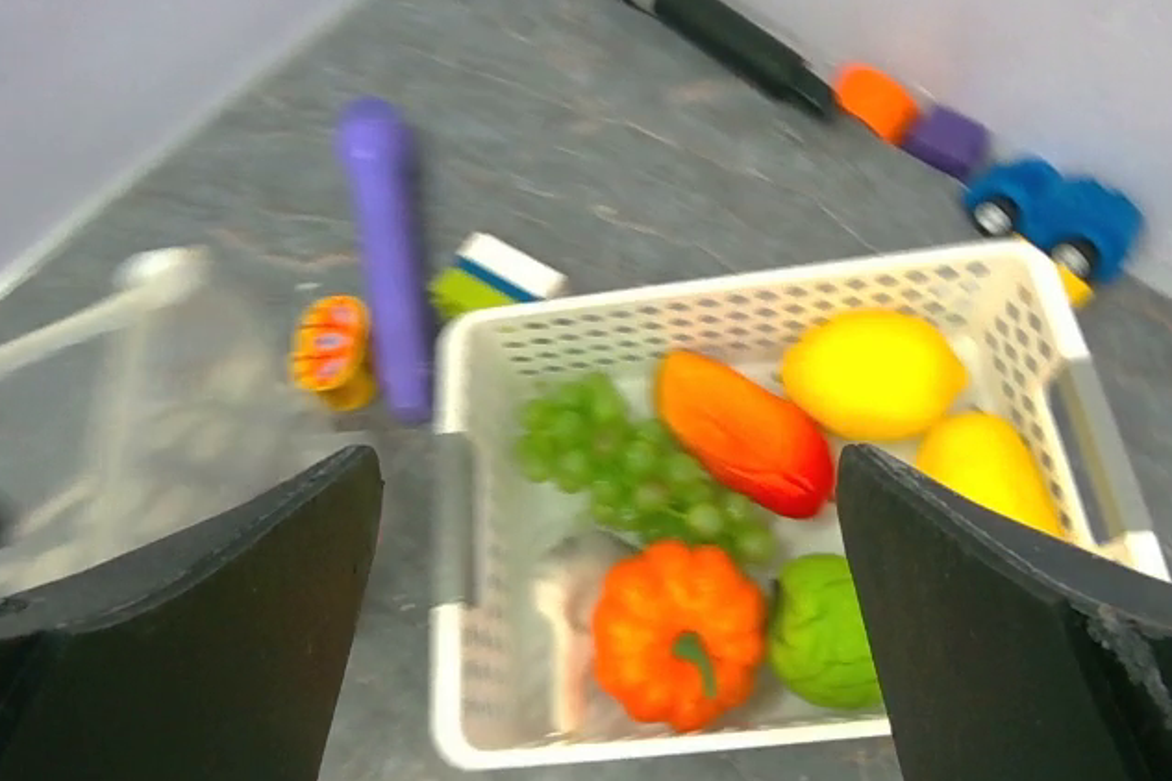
Which half of the photo would you search to find the part of the white basket at (982, 287), right or left? -> right
If I pad the canvas so the lemon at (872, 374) ends up centred, which side needs the extra padding, right or left? -> right
